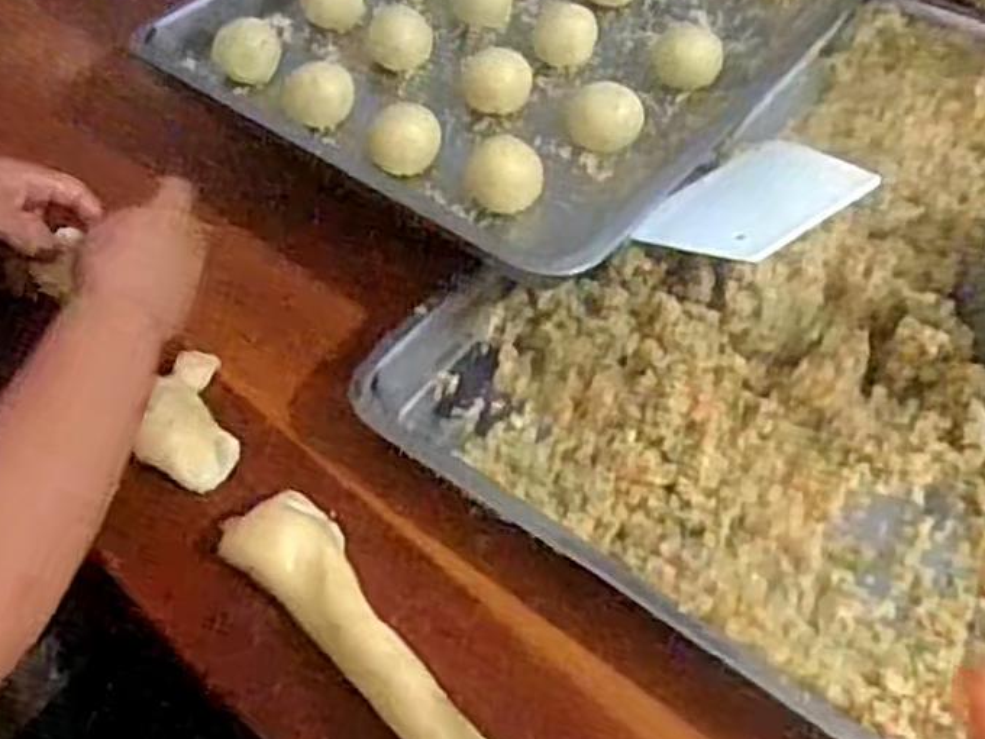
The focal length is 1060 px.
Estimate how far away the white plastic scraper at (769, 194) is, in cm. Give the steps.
Opposite edges: (630, 238), (879, 176)
Real span ≈ 15.8 cm
Span in the image = sqrt((879 - 630)^2 + (238 - 176)^2) = 257 px
Depth = focal length * real span / span in the image = 1060 * 15.8 / 257 = 65.2 cm
